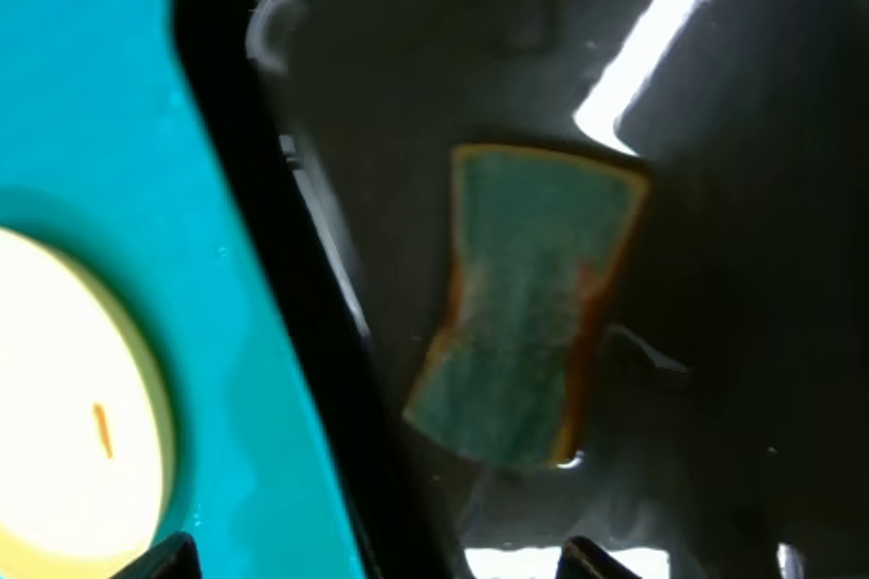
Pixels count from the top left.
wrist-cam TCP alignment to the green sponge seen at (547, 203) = Right by 4.8cm, up by 3.4cm.
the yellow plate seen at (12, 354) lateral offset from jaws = Left by 17.9cm.
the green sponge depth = 17.4cm.
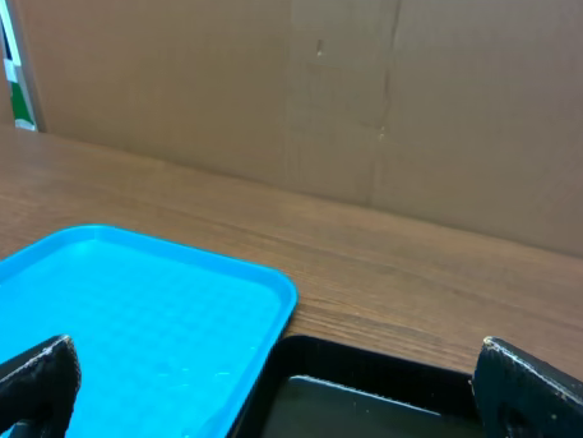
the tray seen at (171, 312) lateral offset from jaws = Left by 10.0cm.
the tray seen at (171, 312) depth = 39.5cm.
